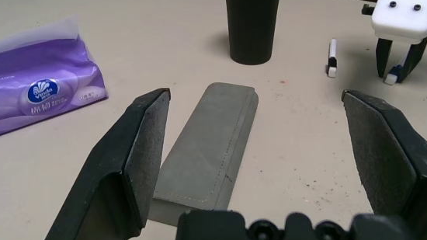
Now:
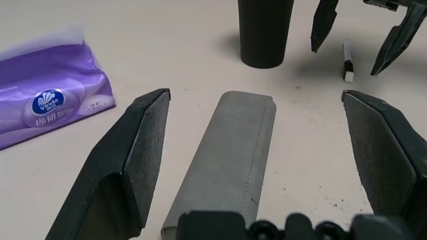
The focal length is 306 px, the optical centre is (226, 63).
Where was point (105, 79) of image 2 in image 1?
[97, 71]
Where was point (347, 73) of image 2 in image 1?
[330, 68]
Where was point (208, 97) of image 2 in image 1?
[196, 90]
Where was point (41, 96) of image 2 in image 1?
[36, 85]
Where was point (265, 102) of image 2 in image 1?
[246, 92]
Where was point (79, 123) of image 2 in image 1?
[73, 113]
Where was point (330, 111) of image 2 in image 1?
[311, 103]
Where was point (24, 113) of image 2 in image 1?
[20, 101]
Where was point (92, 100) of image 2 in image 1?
[85, 91]
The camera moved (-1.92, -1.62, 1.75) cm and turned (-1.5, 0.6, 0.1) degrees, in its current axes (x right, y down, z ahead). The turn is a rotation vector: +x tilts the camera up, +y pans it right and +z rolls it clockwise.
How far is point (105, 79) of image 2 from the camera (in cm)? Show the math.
Same point in image 1: (97, 71)
Lens distortion: small
Corrected for the turn = (97, 71) rotated by (1.5, -0.6, -0.1) degrees = (93, 63)
Parallax in y = 63 − 79 = -16 px
Pixels from centre = 63 − 63 = 0 px
Depth = (focal length × move down − pixels from centre × move ahead) ÷ parallax = (306 × (-1.62) − 0 × 1.75) ÷ (-16) = (-495.72 − 0) ÷ (-16) = -495.72 ÷ (-16) = 31.0 cm
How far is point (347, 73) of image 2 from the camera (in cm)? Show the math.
Same point in image 1: (330, 68)
Lens distortion: small
Corrected for the turn = (330, 68) rotated by (1.5, -0.6, -0.1) degrees = (326, 60)
Parallax in x = 326 − 347 = -21 px
Pixels from centre = 326 − 226 = 100 px
Depth = (focal length × move right − pixels from centre × move ahead) ÷ parallax = (306 × (-1.92) − 100 × 1.75) ÷ (-21) = (-587.52 − 175) ÷ (-21) = -762.52 ÷ (-21) = 36.3 cm
